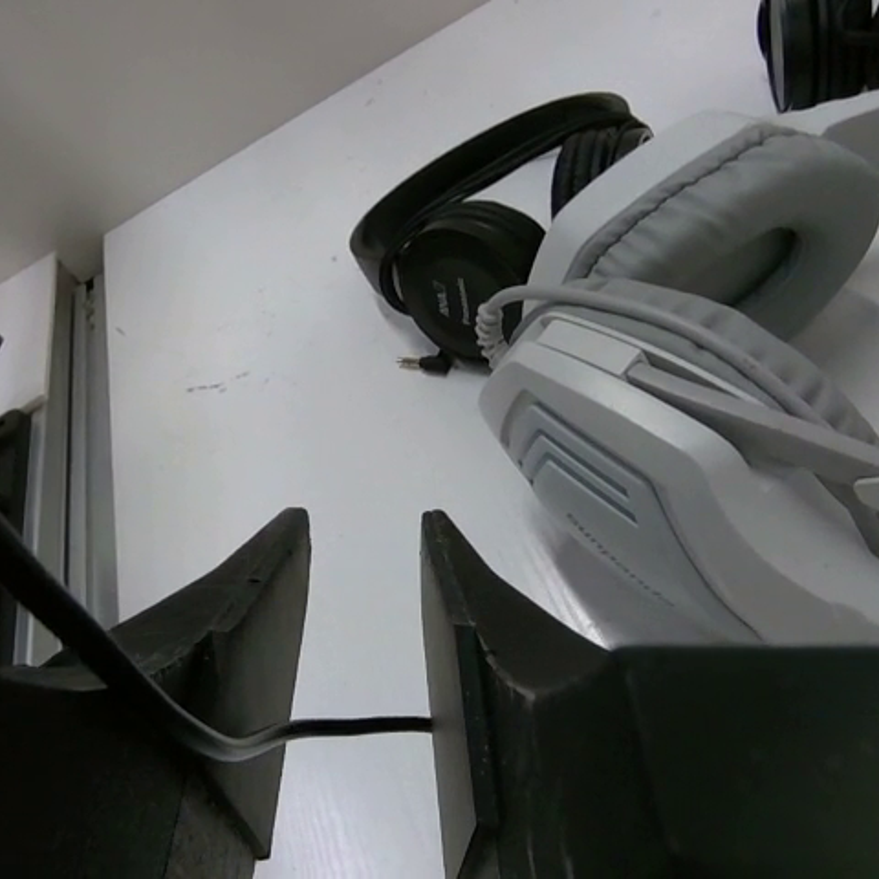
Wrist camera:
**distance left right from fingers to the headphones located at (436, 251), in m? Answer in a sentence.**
To be in line with the headphones located at (436, 251), the fingertips should slide 0.024 metres right.

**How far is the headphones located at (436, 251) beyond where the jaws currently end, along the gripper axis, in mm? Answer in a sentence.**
The along-axis distance from the fingertips to the headphones located at (436, 251) works out to 164 millimetres.

